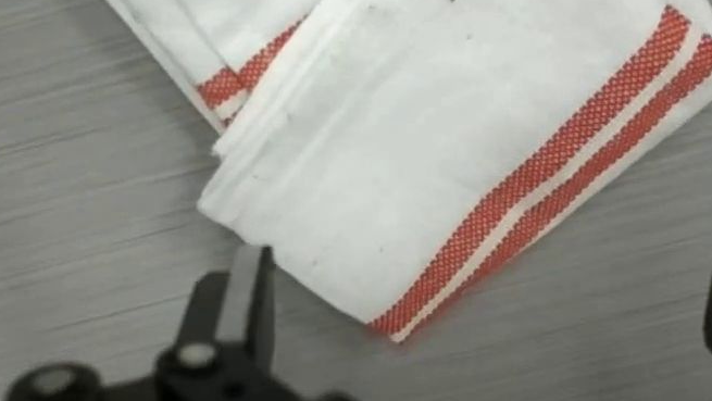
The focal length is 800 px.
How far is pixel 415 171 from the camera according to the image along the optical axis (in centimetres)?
26.2

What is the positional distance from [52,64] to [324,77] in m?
0.088

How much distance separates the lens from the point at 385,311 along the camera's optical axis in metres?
0.276

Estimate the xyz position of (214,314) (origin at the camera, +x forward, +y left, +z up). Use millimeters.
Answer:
(132, 23, -19)

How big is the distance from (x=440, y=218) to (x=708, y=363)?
0.412 ft

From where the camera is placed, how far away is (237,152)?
0.253 meters

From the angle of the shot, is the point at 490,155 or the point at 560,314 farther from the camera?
the point at 560,314

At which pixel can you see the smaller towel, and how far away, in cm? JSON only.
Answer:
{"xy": [402, 45], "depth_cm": 24.5}

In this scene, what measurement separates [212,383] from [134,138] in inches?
6.68

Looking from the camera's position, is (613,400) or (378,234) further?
(613,400)

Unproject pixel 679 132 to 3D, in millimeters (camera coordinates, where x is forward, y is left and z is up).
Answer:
(273, -110, 23)

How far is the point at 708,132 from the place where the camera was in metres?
0.274

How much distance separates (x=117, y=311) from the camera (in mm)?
287

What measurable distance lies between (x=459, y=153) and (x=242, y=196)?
71 millimetres

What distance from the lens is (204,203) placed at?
10.25 inches

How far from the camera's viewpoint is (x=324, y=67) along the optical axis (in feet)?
0.807

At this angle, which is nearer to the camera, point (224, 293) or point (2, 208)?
point (224, 293)

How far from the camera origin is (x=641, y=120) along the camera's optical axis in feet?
0.846
